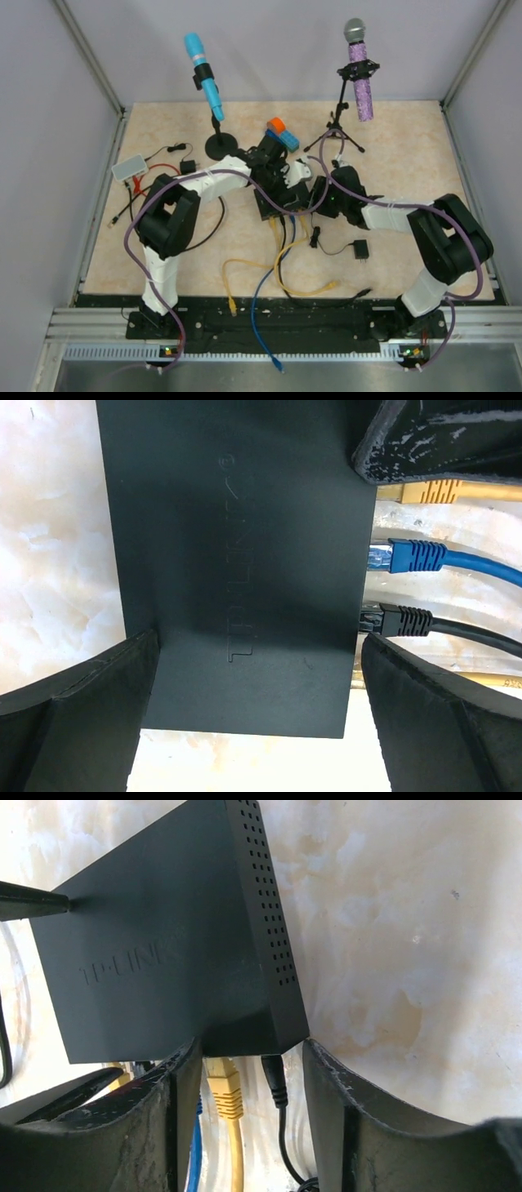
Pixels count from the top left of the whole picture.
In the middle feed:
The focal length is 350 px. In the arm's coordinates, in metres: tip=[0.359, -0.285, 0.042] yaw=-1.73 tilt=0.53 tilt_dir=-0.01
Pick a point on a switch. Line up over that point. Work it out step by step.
Switch: pixel (230, 563)
Where the gripper would land: (256, 640)
Offset right in the image ≈ -0.010 m
Offset up in the image ≈ 0.034 m
Image right, in the arm's axes = (cos(yaw), sin(yaw)) = (cos(-1.73), sin(-1.73)) = (-0.159, -0.987)
Image up, in the arm's axes = (-sin(yaw), cos(yaw)) = (0.987, -0.159)
Move = offset right × image right + offset up × image up = -0.010 × (-0.159, -0.987) + 0.034 × (0.987, -0.159) = (0.035, 0.004) m
New position = tip + move = (0.359, -0.285) + (0.035, 0.004) = (0.394, -0.281) m
Length of the move = √(0.035² + 0.004²) = 0.035 m
Lined up before moving (within 0.02 m)? 0.035 ≥ 0.02, so no
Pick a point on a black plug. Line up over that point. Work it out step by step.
Black plug: pixel (404, 620)
Where the gripper would land: (256, 640)
Offset right in the image ≈ 0.064 m
Offset up in the image ≈ 0.007 m
Image right, in the arm's axes = (cos(yaw), sin(yaw)) = (cos(-1.73), sin(-1.73)) = (-0.159, -0.987)
Image up, in the arm's axes = (-sin(yaw), cos(yaw)) = (0.987, -0.159)
Move = offset right × image right + offset up × image up = 0.064 × (-0.159, -0.987) + 0.007 × (0.987, -0.159) = (-0.003, -0.064) m
New position = tip + move = (0.359, -0.285) + (-0.003, -0.064) = (0.356, -0.349) m
Length of the move = √((-0.003)² + (-0.064)²) = 0.064 m
Lined up before moving (within 0.02 m)? 0.064 ≥ 0.02, so no
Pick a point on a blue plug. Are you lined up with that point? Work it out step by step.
Blue plug: pixel (406, 554)
Where the gripper would land: (256, 640)
Offset right in the image ≈ 0.060 m
Offset up in the image ≈ 0.037 m
Image right, in the arm's axes = (cos(yaw), sin(yaw)) = (cos(-1.73), sin(-1.73)) = (-0.159, -0.987)
Image up, in the arm's axes = (-sin(yaw), cos(yaw)) = (0.987, -0.159)
Move = offset right × image right + offset up × image up = 0.060 × (-0.159, -0.987) + 0.037 × (0.987, -0.159) = (0.027, -0.065) m
New position = tip + move = (0.359, -0.285) + (0.027, -0.065) = (0.386, -0.350) m
Length of the move = √(0.027² + (-0.065)²) = 0.070 m
Lined up (within 0.02 m)? 0.070 ≥ 0.02, so no
